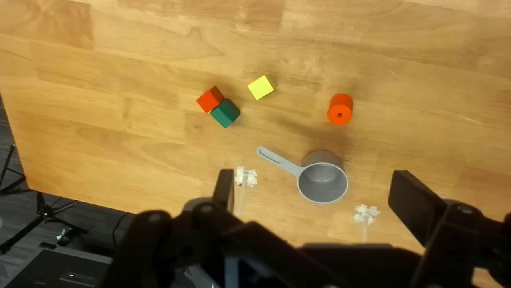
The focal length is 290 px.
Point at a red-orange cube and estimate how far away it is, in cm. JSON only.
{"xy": [210, 99], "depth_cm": 49.1}
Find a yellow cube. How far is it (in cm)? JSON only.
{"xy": [261, 87], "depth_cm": 47.4}
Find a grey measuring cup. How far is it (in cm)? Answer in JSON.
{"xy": [324, 158], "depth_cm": 50.6}
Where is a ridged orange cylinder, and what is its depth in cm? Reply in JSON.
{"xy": [340, 109], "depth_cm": 45.2}
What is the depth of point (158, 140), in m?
0.591
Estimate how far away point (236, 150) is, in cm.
57.2
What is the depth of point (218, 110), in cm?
49.5
